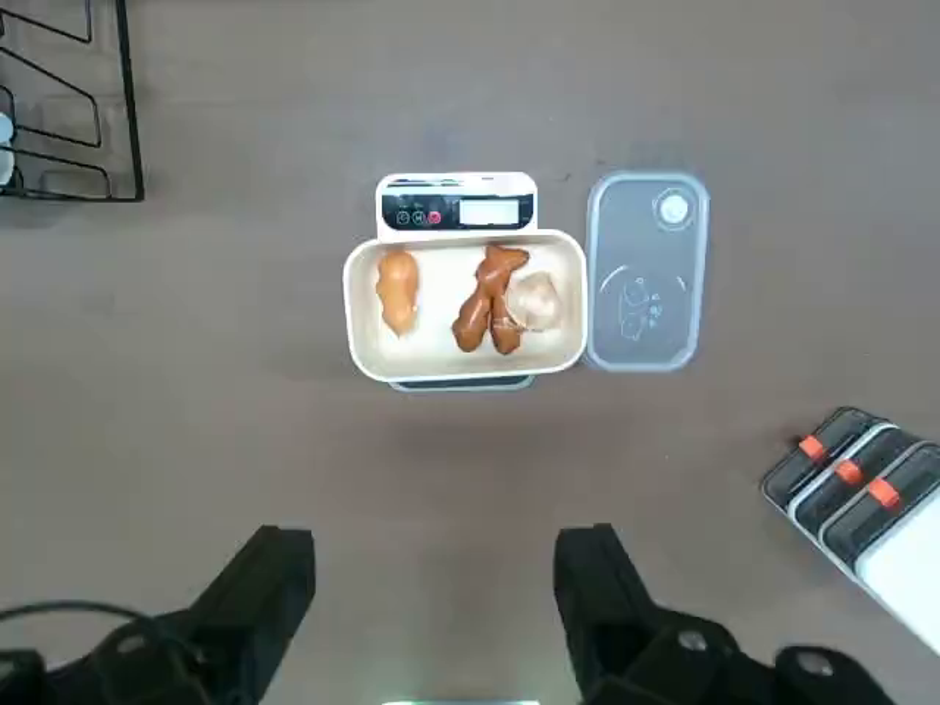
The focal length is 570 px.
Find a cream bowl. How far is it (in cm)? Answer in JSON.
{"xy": [359, 316], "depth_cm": 48.6}
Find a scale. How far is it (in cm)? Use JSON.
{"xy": [457, 204], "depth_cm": 52.4}
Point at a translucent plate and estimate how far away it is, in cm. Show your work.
Pixel: (646, 272)
Edges: (647, 172), (647, 370)
Size in the image = 370 - 172 = 198 px
Actual size ~ 19.3 cm
Distance from the camera = focal length * actual size / size in the image = 570 * 19.3 / 198 = 55.6 cm
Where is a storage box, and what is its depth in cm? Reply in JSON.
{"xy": [868, 498], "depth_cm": 48.9}
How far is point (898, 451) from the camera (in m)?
0.50
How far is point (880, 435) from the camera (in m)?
0.53
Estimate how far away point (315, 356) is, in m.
0.57
